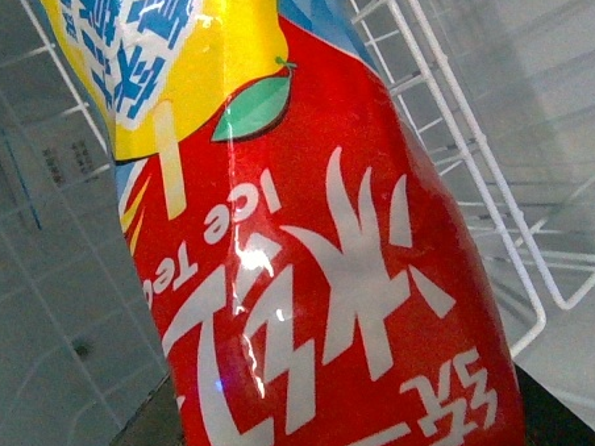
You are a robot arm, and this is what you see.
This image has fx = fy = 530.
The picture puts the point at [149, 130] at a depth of 2.8 inches.
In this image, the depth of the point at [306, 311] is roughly 2.5 inches.
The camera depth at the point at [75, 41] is 3.3 inches.
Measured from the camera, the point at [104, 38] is 3.0 inches away.
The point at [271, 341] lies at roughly 2.4 inches from the camera.
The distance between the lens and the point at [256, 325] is 2.5 inches.
